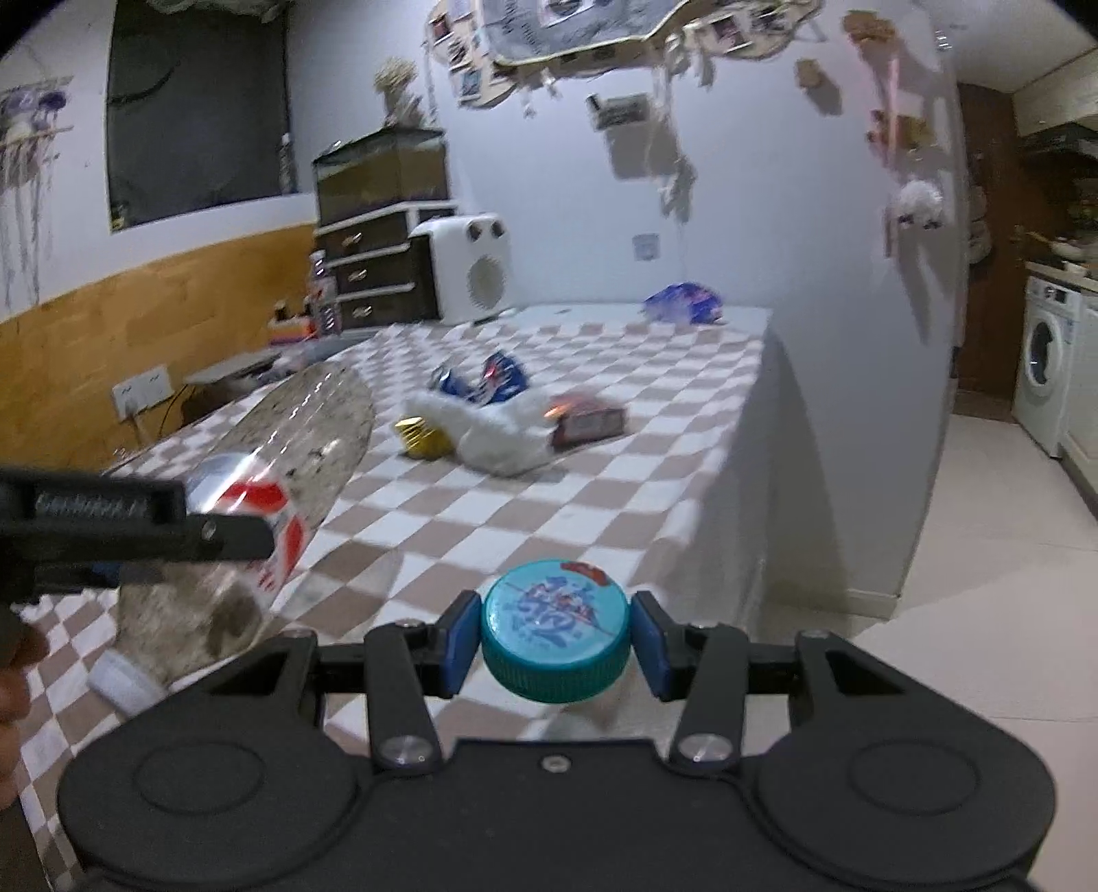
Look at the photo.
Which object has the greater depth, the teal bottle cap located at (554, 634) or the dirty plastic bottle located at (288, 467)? My answer is the dirty plastic bottle.
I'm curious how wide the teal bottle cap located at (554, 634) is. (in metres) Somewhere near 0.036 metres.
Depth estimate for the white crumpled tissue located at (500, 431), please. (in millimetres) I'd estimate 372 millimetres.
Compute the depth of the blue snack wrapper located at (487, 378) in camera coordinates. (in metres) 0.490 metres from the camera.
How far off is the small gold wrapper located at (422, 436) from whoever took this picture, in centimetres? 42.8 centimetres from the camera.
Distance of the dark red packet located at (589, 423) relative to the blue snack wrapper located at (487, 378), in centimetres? Approximately 13.0 centimetres.
